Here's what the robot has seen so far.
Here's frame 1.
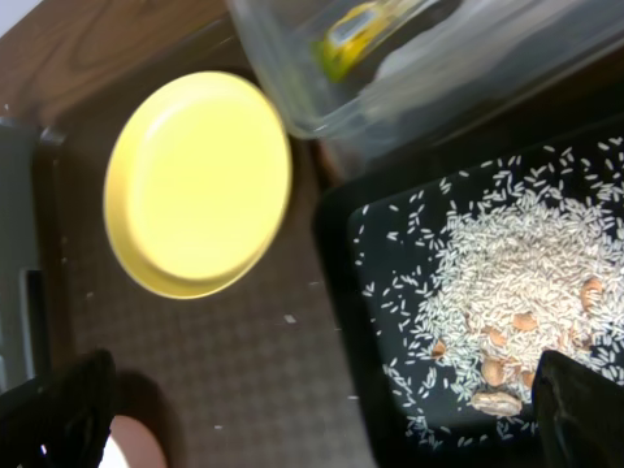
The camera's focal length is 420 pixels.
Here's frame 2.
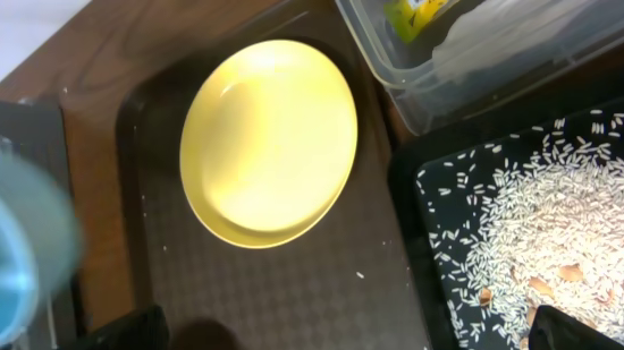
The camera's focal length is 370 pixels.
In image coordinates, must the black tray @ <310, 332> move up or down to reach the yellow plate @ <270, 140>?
up
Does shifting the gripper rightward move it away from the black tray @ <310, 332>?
Yes
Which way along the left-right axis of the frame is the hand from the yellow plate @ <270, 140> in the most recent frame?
right
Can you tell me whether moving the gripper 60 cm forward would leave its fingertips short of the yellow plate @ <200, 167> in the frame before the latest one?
No
